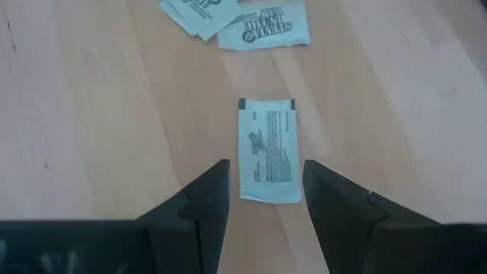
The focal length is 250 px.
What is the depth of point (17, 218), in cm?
13.3
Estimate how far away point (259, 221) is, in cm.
13.8
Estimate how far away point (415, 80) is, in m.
0.161
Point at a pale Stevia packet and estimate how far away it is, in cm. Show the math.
Position in the image: (271, 26)
Opposite edges: (224, 28), (306, 21)
Apparent span = √((306 − 224)² + (28 − 21)²) = 82 px
Real span ≈ 5.6 cm
Distance = focal length × real span / apparent span = 250 × 5.6 / 82 = 17.1 cm
